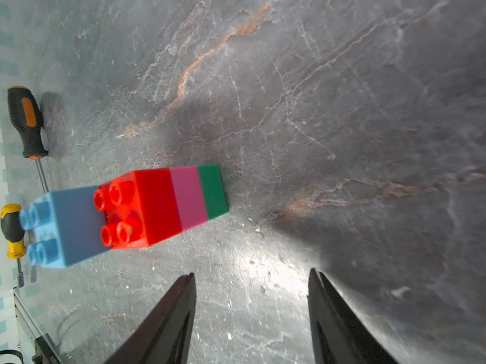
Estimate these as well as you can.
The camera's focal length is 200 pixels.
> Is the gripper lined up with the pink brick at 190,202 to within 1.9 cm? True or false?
False.
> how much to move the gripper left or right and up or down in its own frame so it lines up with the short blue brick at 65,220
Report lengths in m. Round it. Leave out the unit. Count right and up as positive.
[-0.09, 0.03]
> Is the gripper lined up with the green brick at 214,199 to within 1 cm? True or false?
False.
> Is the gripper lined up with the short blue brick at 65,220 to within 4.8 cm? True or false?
False.
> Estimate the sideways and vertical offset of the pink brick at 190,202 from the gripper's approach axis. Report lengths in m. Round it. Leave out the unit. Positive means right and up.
[-0.04, 0.03]
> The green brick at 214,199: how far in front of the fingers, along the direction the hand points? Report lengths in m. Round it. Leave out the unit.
0.05
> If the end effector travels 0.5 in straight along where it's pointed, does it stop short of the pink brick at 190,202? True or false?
True.
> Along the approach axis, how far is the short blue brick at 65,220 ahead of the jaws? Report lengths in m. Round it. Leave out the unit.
0.01
